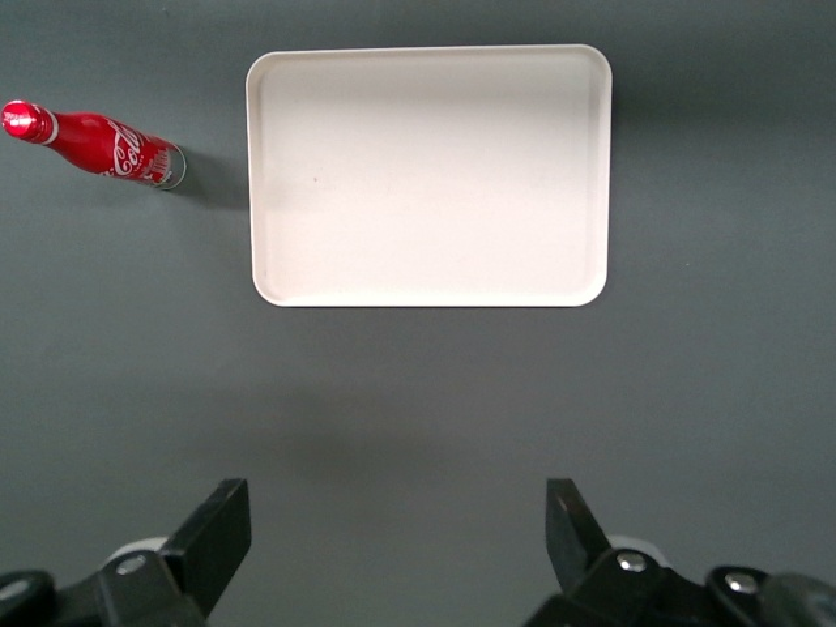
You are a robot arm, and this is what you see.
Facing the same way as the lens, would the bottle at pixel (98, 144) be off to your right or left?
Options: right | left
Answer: left
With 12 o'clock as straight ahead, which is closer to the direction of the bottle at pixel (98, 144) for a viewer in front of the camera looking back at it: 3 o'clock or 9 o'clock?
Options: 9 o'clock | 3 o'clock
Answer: 3 o'clock
